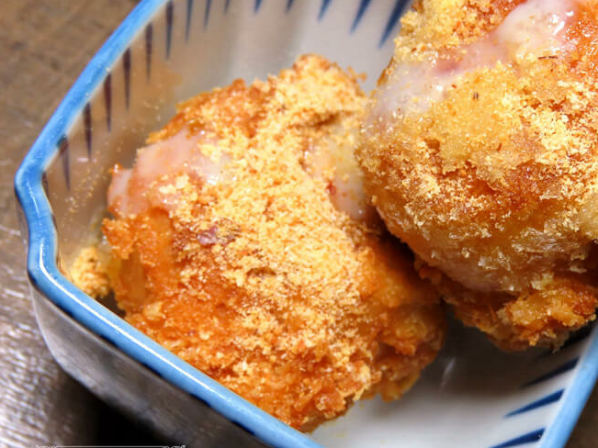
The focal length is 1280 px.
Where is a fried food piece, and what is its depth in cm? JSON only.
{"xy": [271, 251], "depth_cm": 20.3}
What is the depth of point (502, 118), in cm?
19.1
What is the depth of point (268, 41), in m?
0.24
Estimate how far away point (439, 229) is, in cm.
19.6
